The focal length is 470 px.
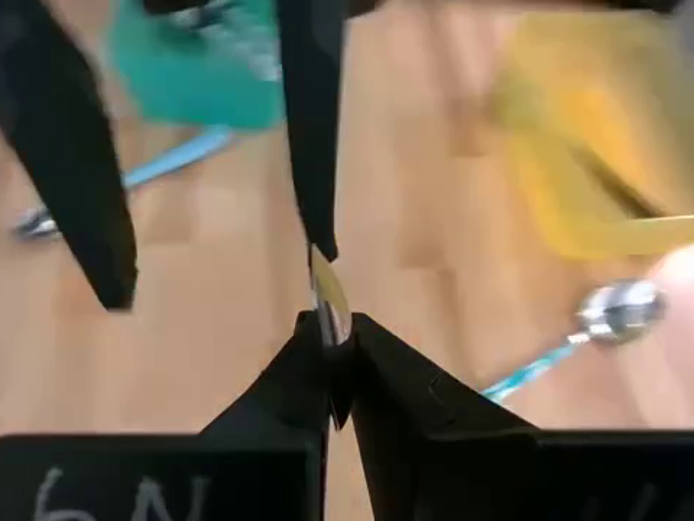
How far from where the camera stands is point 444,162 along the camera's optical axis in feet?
1.22

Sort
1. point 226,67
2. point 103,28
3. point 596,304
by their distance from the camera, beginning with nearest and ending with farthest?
point 226,67, point 596,304, point 103,28

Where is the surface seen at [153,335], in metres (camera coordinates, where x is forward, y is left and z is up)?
(0.274, 0.116, -0.045)

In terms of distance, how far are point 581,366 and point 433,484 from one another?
0.950 feet

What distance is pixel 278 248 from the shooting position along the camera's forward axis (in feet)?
1.03

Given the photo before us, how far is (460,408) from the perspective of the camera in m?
0.07

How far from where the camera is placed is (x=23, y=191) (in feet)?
0.98

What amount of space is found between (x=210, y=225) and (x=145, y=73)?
0.358ft

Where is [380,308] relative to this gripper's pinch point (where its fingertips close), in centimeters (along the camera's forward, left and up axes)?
(19.7, -2.1, -1.3)

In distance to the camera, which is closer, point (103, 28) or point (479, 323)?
point (479, 323)

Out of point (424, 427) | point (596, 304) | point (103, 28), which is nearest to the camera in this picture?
point (424, 427)

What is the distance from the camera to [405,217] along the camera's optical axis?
342mm

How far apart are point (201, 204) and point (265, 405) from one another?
0.28 m

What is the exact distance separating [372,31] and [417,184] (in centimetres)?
17.0

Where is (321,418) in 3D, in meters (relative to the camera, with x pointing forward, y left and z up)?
(0.063, 0.004, -0.021)

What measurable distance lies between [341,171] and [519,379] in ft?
0.60

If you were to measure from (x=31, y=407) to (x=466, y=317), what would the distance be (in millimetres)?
265

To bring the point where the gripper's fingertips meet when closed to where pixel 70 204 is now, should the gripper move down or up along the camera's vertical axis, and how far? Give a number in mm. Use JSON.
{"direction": "up", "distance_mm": 28}

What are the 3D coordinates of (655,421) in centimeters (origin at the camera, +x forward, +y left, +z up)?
(30.5, -18.7, -9.8)

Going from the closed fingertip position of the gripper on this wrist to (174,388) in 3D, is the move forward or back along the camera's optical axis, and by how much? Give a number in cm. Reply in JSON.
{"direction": "forward", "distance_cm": 15.3}

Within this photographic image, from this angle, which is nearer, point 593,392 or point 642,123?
point 593,392

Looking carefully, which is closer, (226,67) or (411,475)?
(411,475)

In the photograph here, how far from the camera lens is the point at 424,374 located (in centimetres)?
7.7

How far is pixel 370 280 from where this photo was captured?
31.5cm

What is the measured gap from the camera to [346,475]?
0.850 ft

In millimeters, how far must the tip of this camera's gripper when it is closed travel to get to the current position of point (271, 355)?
182

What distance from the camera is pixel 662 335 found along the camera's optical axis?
1.093ft
